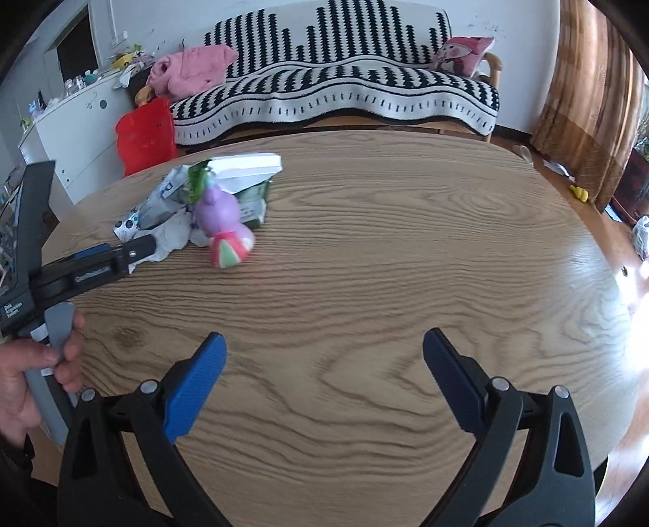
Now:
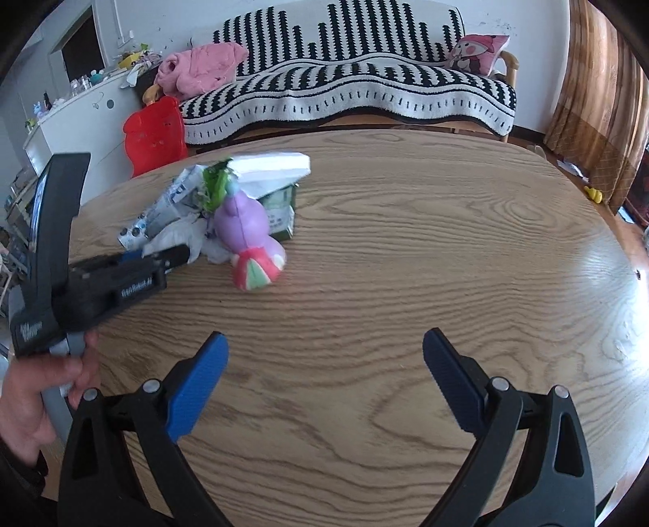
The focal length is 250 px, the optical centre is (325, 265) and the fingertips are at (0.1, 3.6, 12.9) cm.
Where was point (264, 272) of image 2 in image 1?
[234, 252]
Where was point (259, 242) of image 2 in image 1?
[231, 227]
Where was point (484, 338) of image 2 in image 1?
[429, 311]
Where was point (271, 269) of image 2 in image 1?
[241, 250]
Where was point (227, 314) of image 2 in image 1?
[205, 290]
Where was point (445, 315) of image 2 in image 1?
[391, 290]
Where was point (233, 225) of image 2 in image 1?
[209, 213]
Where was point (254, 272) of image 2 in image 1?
[226, 252]
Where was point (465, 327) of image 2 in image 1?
[410, 300]
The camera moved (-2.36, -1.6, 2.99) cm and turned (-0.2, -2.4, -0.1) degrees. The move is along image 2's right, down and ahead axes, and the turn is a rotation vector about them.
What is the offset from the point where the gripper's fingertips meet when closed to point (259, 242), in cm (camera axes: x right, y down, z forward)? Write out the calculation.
Same point in image 1: (231, 227)
Lens distortion: too large to triangulate
Estimated depth ≈ 16.2 cm
Right of the camera = (x - centre x) × depth / focal length = (259 - 325) × 16.2 / 250 = -4.3 cm
Down from the camera = (y - centre y) × depth / focal length = (242 - 265) × 16.2 / 250 = -1.5 cm
Offset = (right, down, depth) - fingertips = (-4.3, -1.5, 16.2) - (0.1, 3.6, 12.9) = (-4.4, -5.1, 3.3) cm
Between the fingers? no
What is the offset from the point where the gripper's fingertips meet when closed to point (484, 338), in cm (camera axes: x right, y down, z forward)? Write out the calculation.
Same point in image 1: (429, 311)
Lens distortion: too large to triangulate
Estimated depth ≈ 13.9 cm
Right of the camera ≈ 10.8 cm
Down from the camera ≈ 5.0 cm
Offset = (right, down, depth) - fingertips = (10.8, 5.0, 13.9) - (0.1, 3.6, 12.9) = (10.7, 1.4, 1.0) cm
Between the fingers? no
